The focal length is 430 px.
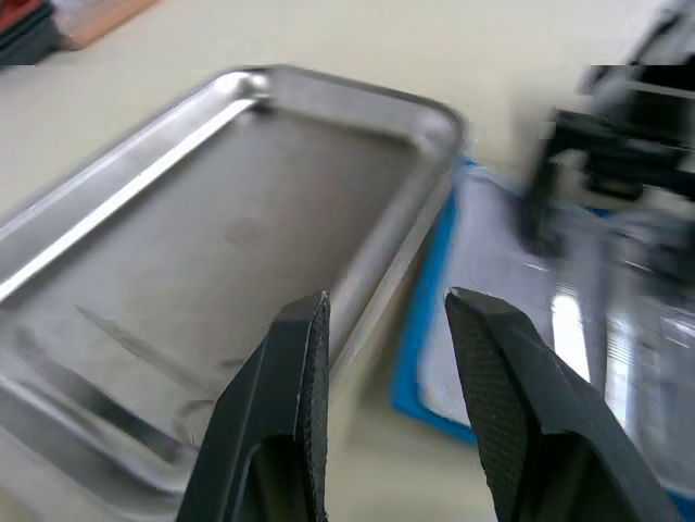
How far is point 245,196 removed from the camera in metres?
0.277

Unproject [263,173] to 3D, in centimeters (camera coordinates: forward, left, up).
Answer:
(29.1, 5.7, 6.0)

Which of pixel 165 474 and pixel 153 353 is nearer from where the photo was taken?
pixel 165 474

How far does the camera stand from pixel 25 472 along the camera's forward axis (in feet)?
0.546

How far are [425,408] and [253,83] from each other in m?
0.289

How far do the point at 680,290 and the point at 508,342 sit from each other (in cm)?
19.2

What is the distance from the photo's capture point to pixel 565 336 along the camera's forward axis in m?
0.193

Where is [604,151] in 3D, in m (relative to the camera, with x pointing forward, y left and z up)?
(0.236, -0.143, 0.061)

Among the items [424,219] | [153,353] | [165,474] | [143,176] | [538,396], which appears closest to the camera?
[538,396]

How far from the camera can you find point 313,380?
0.068 m

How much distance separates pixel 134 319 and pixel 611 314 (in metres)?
0.235

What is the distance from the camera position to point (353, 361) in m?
0.195

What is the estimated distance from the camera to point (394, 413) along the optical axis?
0.583 ft

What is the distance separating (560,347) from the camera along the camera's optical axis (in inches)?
7.44

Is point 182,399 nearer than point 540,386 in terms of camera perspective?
No

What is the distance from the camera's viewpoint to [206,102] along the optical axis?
328 millimetres

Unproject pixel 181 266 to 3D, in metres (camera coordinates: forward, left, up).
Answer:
(0.240, 0.092, -0.003)

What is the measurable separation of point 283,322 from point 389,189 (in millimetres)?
201

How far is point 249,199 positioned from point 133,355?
116 mm

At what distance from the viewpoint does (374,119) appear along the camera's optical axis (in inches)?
12.28

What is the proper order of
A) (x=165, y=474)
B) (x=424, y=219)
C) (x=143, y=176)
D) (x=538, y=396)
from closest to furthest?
(x=538, y=396)
(x=165, y=474)
(x=424, y=219)
(x=143, y=176)

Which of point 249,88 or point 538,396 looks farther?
point 249,88

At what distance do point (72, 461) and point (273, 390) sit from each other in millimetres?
159
